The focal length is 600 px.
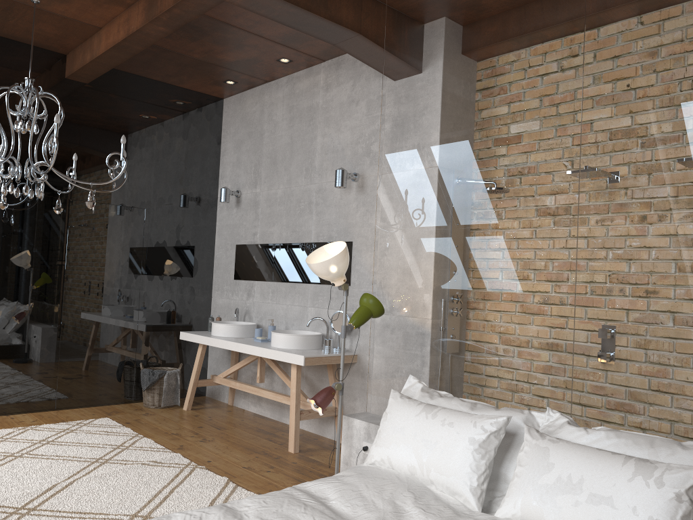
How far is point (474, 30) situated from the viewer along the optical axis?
350 centimetres

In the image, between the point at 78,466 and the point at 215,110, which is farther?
the point at 215,110

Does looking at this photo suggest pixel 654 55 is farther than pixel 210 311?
No

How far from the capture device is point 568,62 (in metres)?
3.05

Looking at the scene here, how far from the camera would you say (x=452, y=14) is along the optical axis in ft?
11.9

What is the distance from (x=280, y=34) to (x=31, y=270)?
3.10 meters

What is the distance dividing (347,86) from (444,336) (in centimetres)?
269

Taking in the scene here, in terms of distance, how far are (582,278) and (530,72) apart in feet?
3.76

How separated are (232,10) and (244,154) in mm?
2023

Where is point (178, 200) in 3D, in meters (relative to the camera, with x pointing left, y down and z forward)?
(1.81, -0.64, 6.47)

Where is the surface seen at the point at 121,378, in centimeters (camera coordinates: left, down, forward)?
(227, 119, 606)

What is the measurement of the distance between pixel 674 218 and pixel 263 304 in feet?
13.5

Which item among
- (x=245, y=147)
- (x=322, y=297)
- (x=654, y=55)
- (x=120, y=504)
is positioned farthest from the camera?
(x=245, y=147)

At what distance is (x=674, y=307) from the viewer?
2609 mm

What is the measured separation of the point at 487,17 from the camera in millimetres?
3439

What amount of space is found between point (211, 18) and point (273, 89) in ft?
4.67

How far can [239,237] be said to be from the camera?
6410 millimetres

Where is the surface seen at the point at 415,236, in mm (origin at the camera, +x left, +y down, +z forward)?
(-428, -145, 3737)

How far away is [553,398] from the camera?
2.99 meters

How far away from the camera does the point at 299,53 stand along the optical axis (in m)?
5.36

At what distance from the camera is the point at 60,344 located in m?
5.67

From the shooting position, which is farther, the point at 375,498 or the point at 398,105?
the point at 398,105

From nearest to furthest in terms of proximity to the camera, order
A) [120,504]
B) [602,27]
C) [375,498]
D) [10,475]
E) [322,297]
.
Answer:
[375,498] < [602,27] < [120,504] < [10,475] < [322,297]
